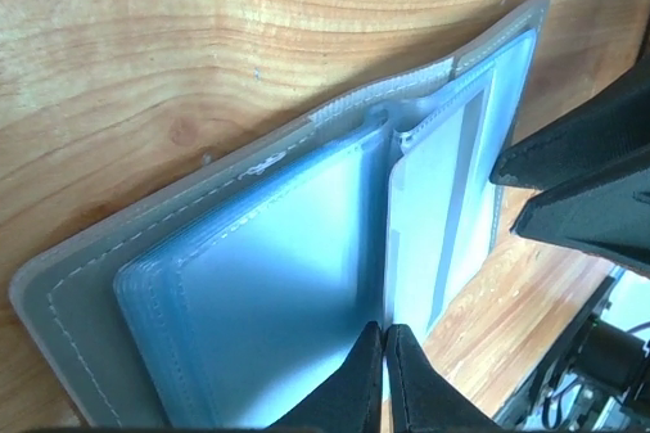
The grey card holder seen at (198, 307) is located 6.1 centimetres from the end effector's fingertips.
